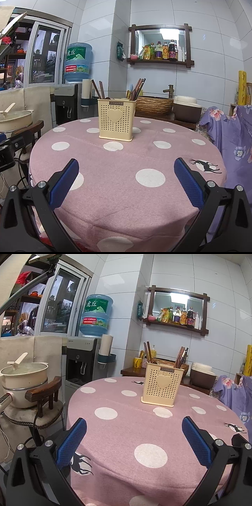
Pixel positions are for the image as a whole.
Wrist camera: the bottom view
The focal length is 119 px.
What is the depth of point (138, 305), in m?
1.009
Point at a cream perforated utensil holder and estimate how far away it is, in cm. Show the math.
Position in the image: (162, 385)
Edge pixels: (144, 382), (178, 387)
Size in pixels = √((178 − 144)² + (387 − 382)²) = 34 px
Actual size ≈ 12.9 cm
Distance = focal length × actual size / size in pixels = 119 × 12.9 / 34 = 45.2 cm
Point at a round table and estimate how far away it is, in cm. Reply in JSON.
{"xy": [134, 428], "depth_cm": 29.3}
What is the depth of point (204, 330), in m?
1.051
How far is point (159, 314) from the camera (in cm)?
115.9
